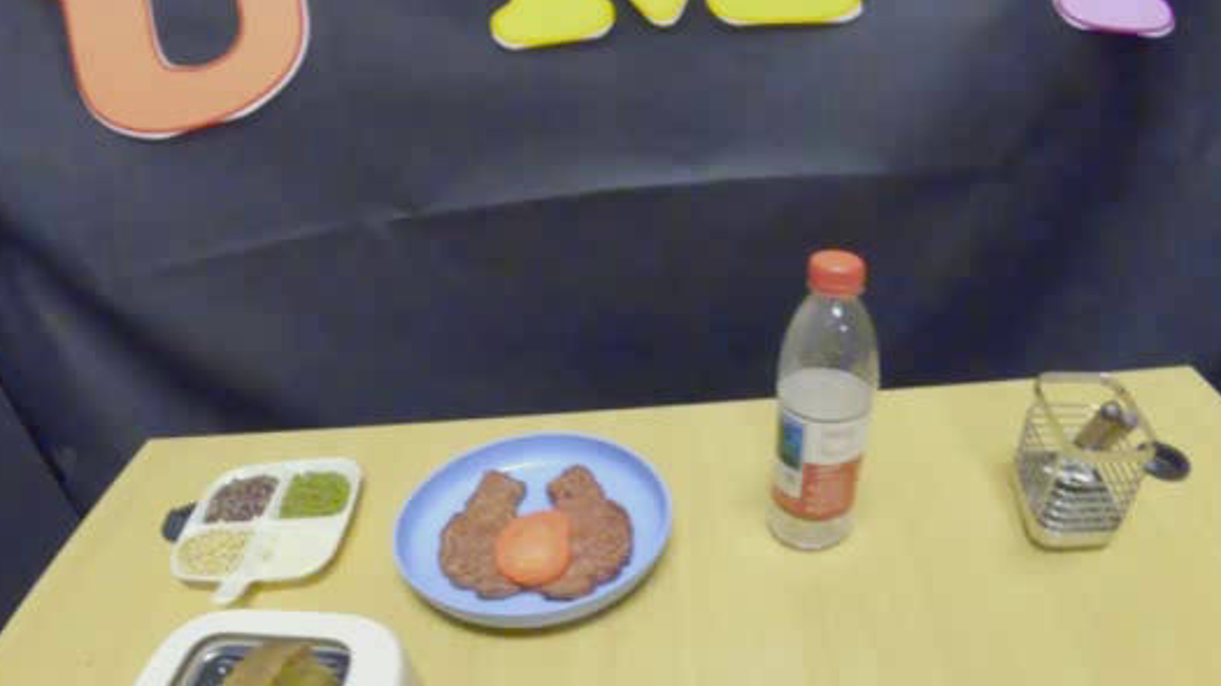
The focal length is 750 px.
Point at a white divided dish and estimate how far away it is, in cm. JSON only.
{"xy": [291, 542], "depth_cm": 57.3}
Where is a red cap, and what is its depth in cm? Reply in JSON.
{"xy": [831, 270], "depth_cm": 38.8}
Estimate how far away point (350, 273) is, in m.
0.759
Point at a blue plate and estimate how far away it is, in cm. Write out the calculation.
Position in the image: (531, 456)
Opposite edges: (396, 530), (668, 530)
Span in pixels = 668 - 396 = 272 px
True span ≈ 20.5 cm
Distance = focal length × true span / span in pixels = 750 × 20.5 / 272 = 56.5 cm
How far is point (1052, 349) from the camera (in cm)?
74.4
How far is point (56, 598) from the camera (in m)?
0.575
